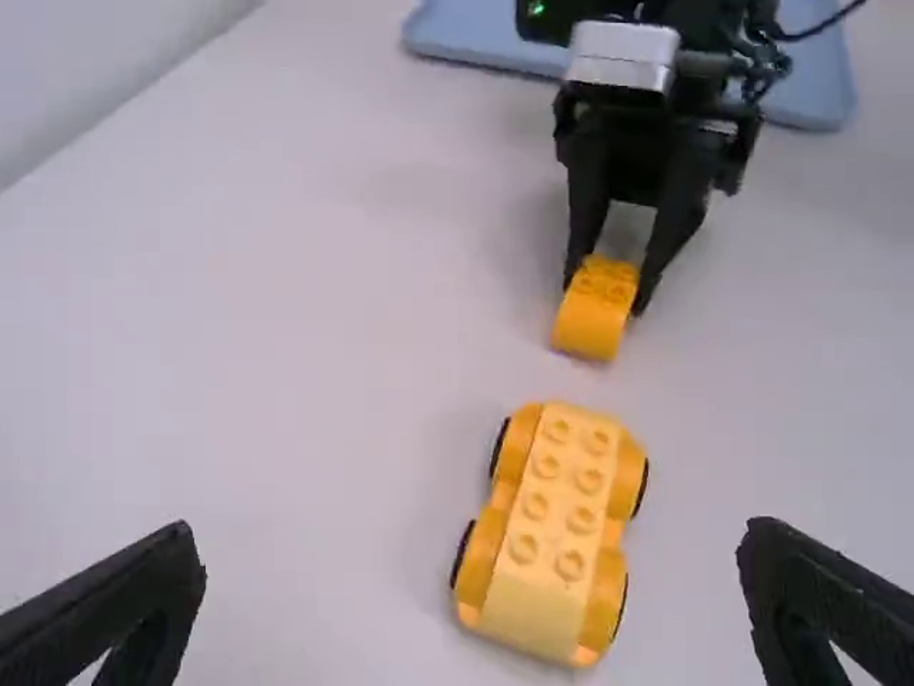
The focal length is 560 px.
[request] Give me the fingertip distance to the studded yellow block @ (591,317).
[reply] 7.5 inches
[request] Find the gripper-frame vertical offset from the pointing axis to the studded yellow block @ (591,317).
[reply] down by 1.3 inches
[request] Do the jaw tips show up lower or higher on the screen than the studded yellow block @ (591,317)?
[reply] lower
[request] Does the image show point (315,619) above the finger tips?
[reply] no
